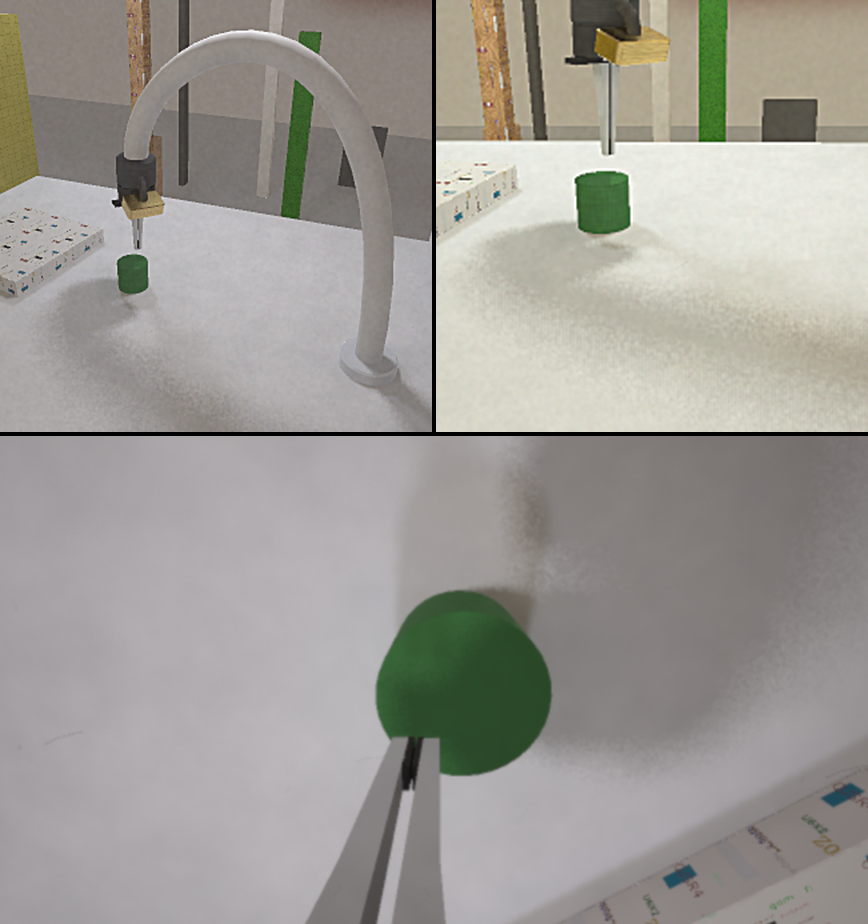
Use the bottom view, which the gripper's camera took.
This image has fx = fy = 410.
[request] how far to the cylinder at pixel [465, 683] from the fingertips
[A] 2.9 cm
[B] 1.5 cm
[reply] [A]
